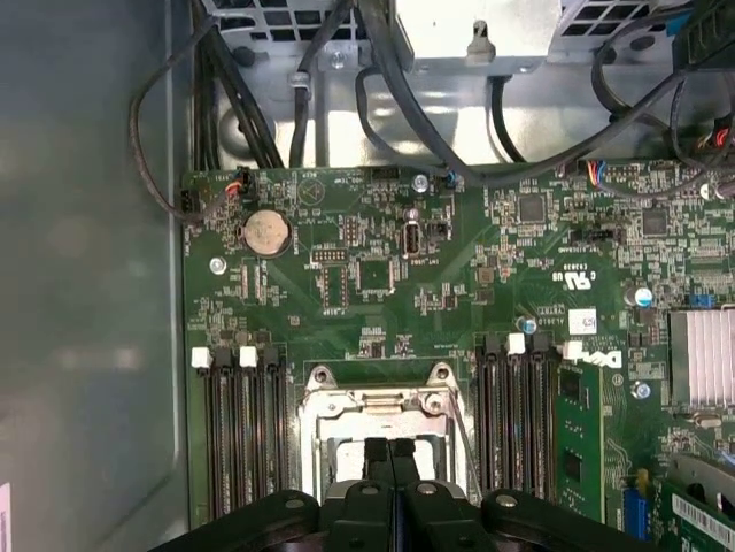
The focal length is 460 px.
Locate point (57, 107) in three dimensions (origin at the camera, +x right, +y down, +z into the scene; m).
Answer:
(-0.087, -0.049, 0.128)

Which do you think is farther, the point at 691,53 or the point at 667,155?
the point at 667,155

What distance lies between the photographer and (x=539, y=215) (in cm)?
21.2

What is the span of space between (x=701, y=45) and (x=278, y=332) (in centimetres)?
19.6

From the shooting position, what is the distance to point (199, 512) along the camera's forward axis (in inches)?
8.18

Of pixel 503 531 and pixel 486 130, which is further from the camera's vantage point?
pixel 486 130

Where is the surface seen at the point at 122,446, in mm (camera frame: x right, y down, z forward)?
(-85, 58, 159)

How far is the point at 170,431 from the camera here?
0.20 metres

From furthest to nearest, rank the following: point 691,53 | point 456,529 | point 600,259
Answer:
point 600,259, point 691,53, point 456,529

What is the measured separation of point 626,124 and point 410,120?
106 mm

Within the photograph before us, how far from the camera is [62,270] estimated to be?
12.9 cm

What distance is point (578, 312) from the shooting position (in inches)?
8.29

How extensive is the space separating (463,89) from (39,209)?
0.618 ft

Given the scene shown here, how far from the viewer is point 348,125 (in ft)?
0.74

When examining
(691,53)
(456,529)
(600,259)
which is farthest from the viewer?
(600,259)

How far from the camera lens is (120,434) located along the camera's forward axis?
6.23 inches

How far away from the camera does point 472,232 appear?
21.1cm

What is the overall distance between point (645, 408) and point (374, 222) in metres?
0.15

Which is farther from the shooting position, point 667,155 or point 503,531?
point 667,155

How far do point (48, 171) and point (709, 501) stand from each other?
24.5 centimetres

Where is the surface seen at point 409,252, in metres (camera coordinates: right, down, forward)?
(0.019, -0.012, 0.199)

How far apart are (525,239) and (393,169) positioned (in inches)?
2.73

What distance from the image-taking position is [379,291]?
0.21m
